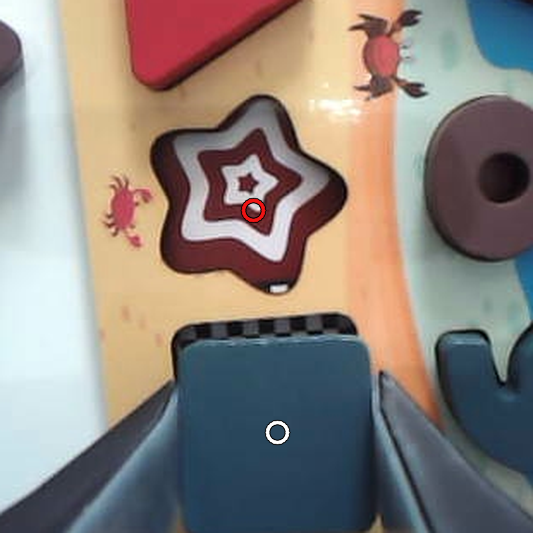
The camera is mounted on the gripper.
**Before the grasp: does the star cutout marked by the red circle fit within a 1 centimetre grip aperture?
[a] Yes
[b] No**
[b]

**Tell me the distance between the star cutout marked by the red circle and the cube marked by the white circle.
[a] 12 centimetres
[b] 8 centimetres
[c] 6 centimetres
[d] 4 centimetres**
[d]

